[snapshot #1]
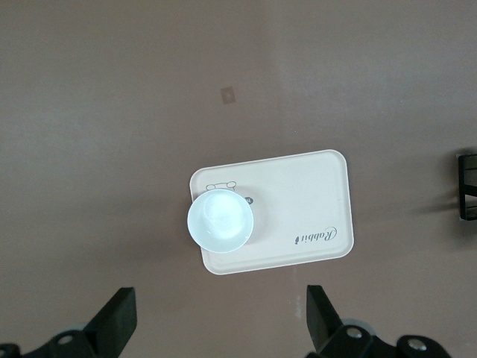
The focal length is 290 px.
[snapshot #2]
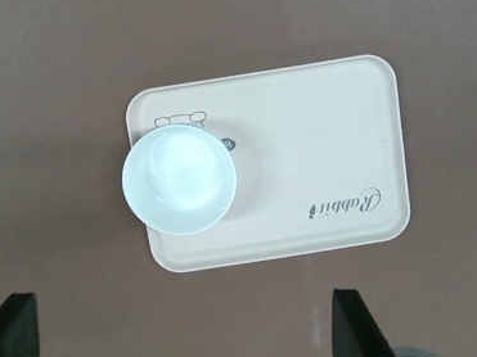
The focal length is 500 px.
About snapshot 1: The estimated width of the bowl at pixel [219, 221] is 12 cm.
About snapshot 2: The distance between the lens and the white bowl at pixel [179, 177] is 56 cm.
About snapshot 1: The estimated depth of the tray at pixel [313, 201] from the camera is 57 cm.
